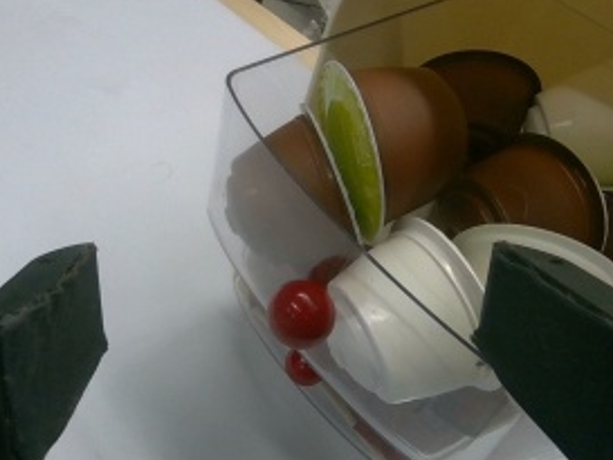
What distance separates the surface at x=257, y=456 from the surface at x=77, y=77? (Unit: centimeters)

29.3 centimeters or so.

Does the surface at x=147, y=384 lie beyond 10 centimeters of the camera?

yes

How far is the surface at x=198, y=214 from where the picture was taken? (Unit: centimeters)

It's roughly 30.4 centimeters from the lens.

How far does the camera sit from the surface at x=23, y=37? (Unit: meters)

Its depth is about 0.355 meters.

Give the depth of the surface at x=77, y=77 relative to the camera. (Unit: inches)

I'd estimate 13.7 inches.

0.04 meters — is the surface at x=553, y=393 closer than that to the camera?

no

